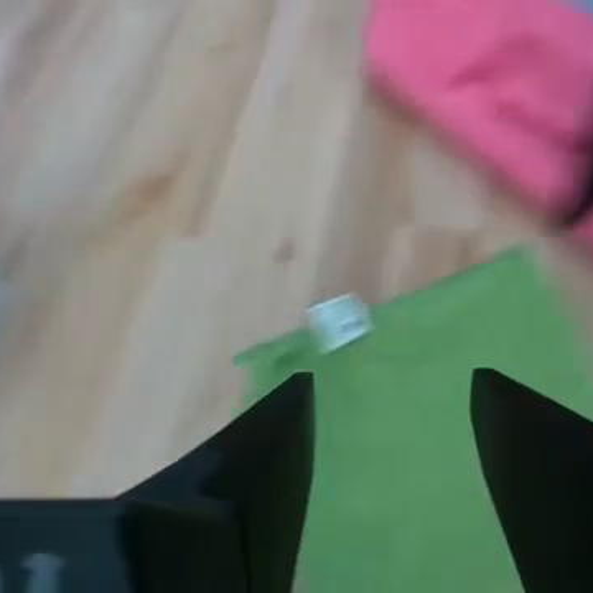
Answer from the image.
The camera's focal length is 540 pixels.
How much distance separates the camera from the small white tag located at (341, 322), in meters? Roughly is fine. about 0.27 m
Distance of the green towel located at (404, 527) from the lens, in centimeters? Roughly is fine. about 23 cm
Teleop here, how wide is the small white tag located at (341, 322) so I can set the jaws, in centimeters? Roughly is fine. about 3 cm
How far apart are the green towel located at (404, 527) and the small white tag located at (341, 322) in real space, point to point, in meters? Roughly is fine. about 0.10 m
